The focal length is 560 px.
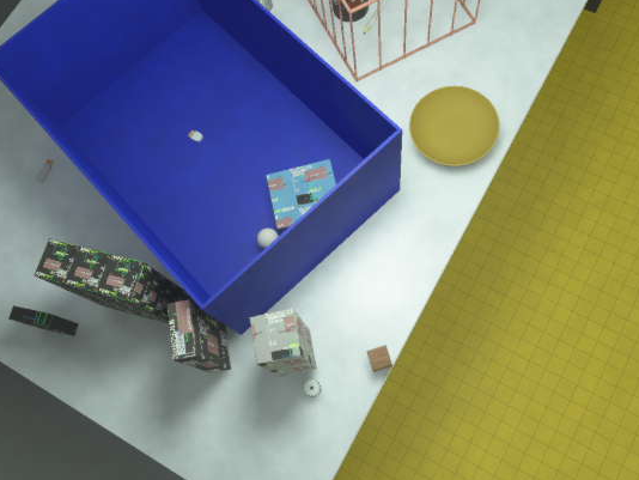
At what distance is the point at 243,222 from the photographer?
1.083 metres

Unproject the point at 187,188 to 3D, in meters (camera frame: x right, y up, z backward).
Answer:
(-0.258, 0.099, -1.121)

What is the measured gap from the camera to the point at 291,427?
0.949m

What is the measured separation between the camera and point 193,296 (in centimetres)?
81.6

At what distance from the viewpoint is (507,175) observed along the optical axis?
187.3cm

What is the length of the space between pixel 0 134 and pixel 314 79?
2.265 ft

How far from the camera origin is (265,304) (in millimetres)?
986

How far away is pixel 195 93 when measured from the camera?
1189 mm

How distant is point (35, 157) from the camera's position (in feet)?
3.900

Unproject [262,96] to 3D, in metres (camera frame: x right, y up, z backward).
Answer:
(-0.114, 0.287, -1.169)

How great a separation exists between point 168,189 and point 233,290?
373 mm

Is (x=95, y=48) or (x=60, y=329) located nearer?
(x=60, y=329)

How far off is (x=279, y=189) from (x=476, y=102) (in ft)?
1.348

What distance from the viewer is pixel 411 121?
3.531 ft

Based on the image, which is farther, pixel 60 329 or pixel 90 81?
pixel 90 81

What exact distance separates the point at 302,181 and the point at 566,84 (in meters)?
1.322
